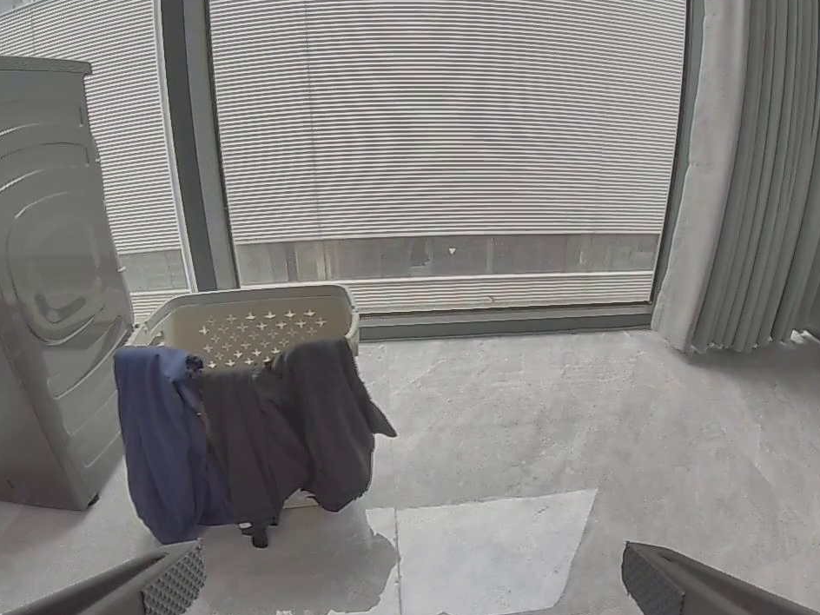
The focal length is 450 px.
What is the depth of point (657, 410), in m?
1.032
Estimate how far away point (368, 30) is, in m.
1.099
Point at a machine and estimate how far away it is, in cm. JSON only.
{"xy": [9, 309], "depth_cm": 58.3}
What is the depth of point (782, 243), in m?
1.092
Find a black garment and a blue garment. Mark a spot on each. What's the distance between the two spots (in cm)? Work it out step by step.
Black garment: pixel (333, 412), depth ~ 64.9 cm
Blue garment: pixel (177, 486), depth ~ 65.4 cm
Difference in the image plane ~ 29.0 cm
Depth difference = 65.4 - 64.9 = 0.5 cm
Distance = sqrt(difference in the image plane**2 + depth difference**2) = sqrt(29.0**2 + 0.5**2) = 29.0 cm
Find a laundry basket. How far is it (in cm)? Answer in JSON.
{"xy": [235, 328], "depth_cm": 88.0}
